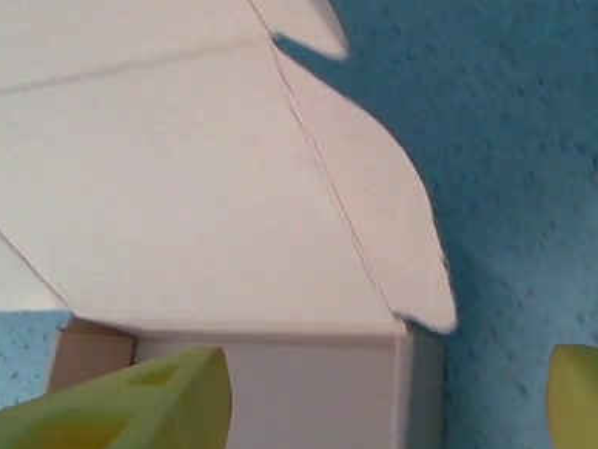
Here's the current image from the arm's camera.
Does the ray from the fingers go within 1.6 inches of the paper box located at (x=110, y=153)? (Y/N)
N.
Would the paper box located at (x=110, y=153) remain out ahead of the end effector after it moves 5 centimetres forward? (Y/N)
Y.
